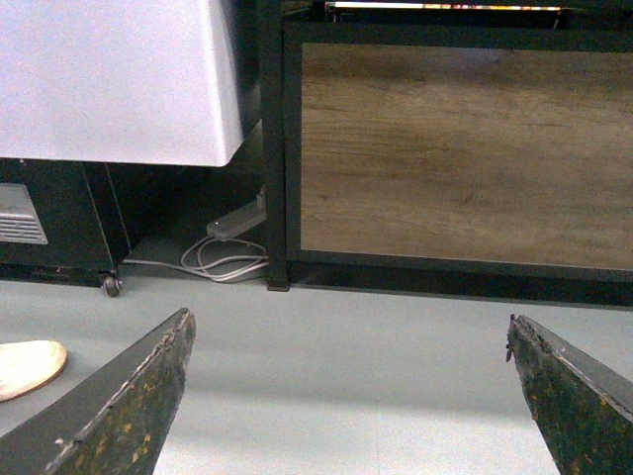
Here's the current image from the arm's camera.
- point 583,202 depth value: 72.5 cm
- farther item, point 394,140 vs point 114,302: Point 114,302
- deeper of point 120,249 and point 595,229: Point 120,249
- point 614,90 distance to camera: 62.5 cm
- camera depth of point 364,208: 77.8 cm
